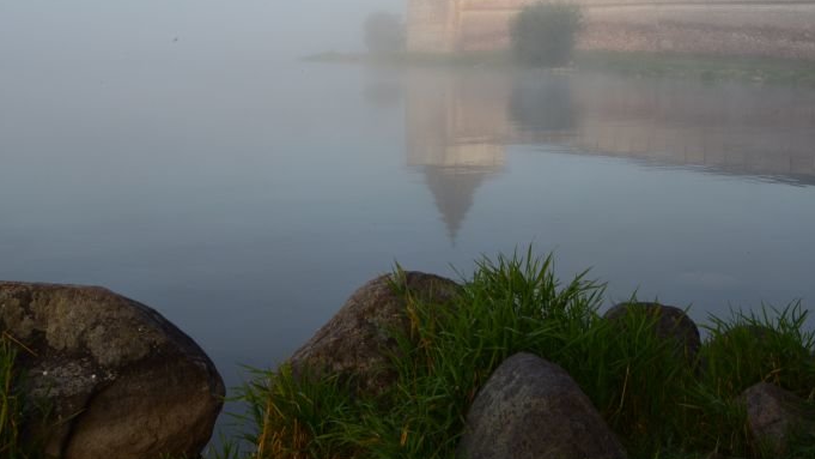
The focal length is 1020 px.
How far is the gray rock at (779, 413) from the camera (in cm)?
285.9
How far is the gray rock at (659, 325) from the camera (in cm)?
346.9
